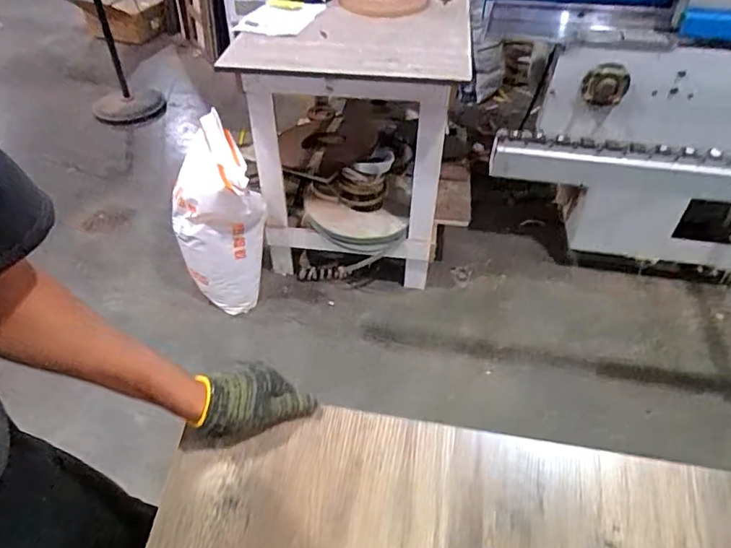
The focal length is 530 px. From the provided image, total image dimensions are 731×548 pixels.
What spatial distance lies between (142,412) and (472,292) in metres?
1.217

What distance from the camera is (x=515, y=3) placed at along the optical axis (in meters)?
1.608

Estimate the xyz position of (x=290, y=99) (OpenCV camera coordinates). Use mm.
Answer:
(-341, -787, 2368)

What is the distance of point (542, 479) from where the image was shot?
0.611 meters

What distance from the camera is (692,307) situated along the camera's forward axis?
6.454 feet

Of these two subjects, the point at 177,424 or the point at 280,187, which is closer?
the point at 177,424

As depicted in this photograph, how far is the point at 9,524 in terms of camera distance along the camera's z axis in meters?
0.581

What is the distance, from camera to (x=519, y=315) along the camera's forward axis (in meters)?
1.962

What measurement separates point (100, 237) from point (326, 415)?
5.940 ft

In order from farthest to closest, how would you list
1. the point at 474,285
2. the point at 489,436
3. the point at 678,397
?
the point at 474,285 > the point at 678,397 > the point at 489,436

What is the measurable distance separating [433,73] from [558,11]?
1.737 feet

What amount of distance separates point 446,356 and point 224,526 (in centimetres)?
126.8

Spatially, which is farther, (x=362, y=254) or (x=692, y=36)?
(x=362, y=254)

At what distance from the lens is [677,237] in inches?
76.30

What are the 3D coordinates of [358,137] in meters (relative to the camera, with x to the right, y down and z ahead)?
(-0.027, -0.518, 2.004)

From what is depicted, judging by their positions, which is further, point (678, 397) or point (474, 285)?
point (474, 285)

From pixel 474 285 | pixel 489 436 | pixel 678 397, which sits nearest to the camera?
pixel 489 436

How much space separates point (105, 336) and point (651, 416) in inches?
63.39

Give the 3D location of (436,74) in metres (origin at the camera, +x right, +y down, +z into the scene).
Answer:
(0.183, -0.518, 1.375)

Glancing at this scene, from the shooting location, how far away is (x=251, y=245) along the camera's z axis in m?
1.780

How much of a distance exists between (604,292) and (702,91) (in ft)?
2.527

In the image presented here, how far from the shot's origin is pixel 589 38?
5.195 feet

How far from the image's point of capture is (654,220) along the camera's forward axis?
1929mm
